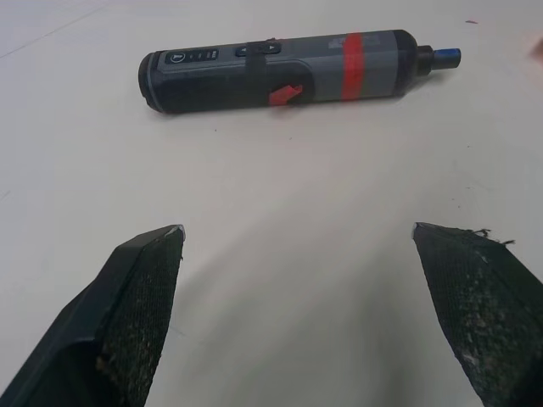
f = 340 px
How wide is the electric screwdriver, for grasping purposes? ~3.4 cm
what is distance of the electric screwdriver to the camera ~17.6 cm
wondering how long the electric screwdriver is ~17.9 cm
